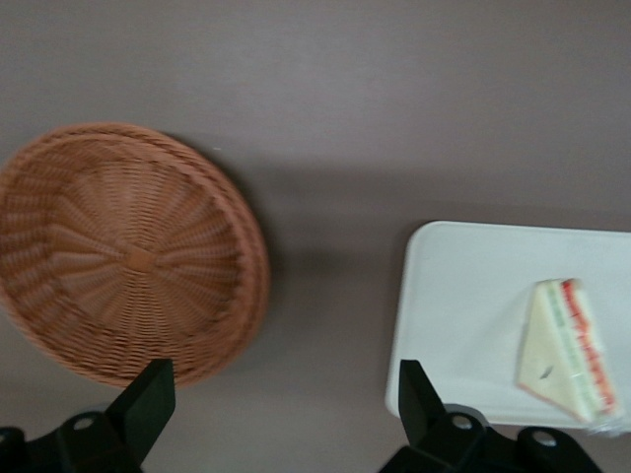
(1) I'm wondering how far the basket at pixel (128, 251) is from the sandwich at pixel (568, 344). (in cm)
Solution: 49.2 cm.
(2) I'm wondering how far the tray at pixel (463, 295) is from the point at (366, 62). (in cm)
Solution: 28.1 cm.
(3) I'm wondering how far the point at (146, 439) is from the point at (514, 397). (in cm)
Solution: 50.3 cm.
(4) I'm wondering how far the point at (439, 383) is from the point at (132, 374). (in cm)
Solution: 37.4 cm.
